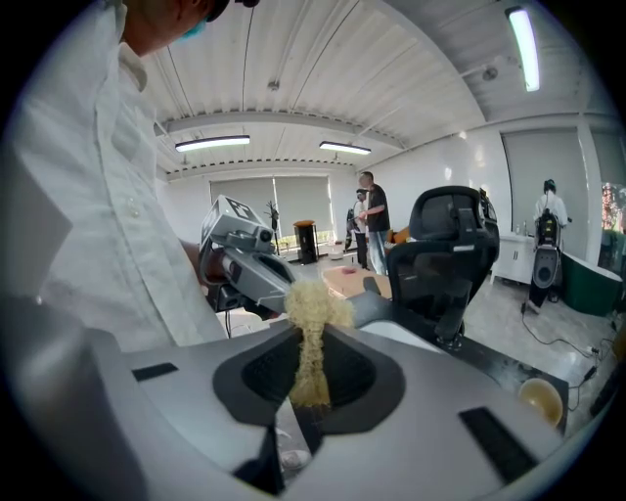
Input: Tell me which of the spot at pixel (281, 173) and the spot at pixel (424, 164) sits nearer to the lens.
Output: spot at pixel (424, 164)
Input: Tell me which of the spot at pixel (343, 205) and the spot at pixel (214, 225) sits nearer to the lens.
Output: spot at pixel (214, 225)
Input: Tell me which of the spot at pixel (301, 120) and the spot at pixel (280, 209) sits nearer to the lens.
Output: spot at pixel (301, 120)
